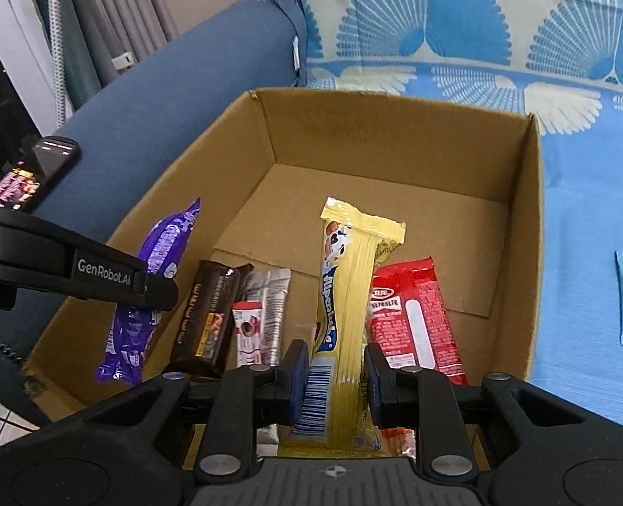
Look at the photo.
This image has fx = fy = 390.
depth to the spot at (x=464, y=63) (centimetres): 50.9
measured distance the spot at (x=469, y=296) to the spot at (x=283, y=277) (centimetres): 15.2
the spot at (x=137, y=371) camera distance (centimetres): 19.0
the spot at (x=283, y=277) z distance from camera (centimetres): 32.9
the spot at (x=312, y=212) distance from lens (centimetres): 37.8
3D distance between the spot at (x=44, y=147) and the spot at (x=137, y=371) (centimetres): 26.3
